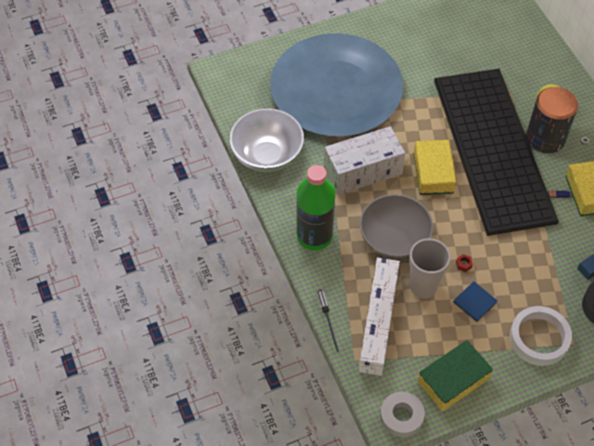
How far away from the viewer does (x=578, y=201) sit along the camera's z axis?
1910mm

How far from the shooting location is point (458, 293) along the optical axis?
1.828 metres

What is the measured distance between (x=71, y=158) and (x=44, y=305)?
1.447 ft

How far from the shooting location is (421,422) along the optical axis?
5.522 ft

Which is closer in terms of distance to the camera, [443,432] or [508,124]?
[443,432]

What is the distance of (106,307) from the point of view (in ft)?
8.596

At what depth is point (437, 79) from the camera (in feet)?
6.771

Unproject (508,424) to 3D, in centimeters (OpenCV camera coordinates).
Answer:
(48.2, 45.9, 246.1)

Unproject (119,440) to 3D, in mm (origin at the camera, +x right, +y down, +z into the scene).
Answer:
(-402, 492, 2436)

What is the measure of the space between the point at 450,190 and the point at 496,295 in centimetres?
21.7

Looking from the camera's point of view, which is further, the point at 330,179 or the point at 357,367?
the point at 330,179

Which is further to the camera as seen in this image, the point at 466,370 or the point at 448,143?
the point at 448,143

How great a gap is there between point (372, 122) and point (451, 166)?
7.01 inches

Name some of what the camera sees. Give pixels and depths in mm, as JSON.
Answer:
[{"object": "bottle", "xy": [315, 210], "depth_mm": 1767}, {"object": "sponge", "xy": [434, 167], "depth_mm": 1924}]

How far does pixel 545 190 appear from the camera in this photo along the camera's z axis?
1925 mm

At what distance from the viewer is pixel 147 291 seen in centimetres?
264.4

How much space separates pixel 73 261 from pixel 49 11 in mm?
861

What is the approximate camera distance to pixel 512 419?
246.8 centimetres
